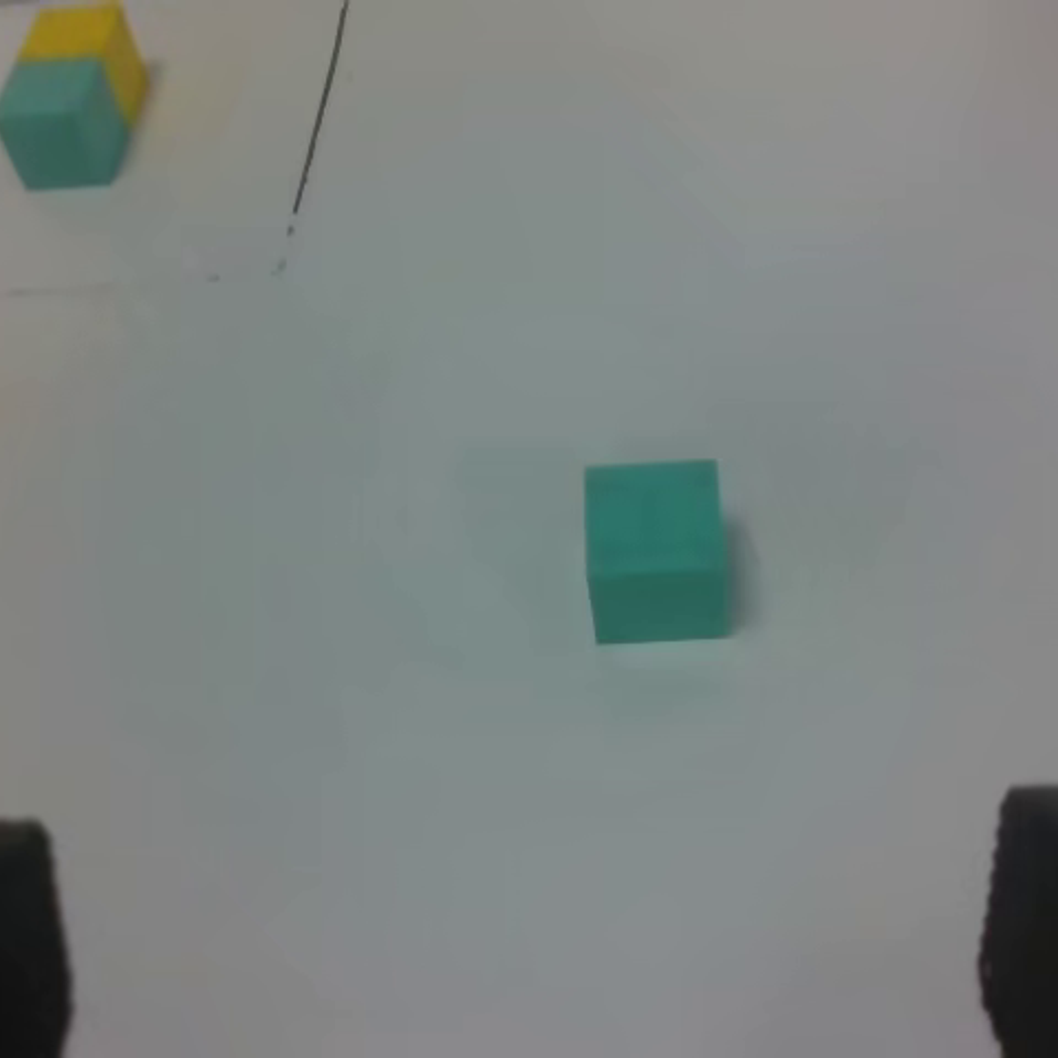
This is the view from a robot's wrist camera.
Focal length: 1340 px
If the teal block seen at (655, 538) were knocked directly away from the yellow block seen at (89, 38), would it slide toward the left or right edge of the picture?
Right.
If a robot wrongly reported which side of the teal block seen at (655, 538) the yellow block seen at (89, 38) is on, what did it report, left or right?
Right.
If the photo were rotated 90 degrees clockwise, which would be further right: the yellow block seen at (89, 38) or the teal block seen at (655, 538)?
The yellow block.
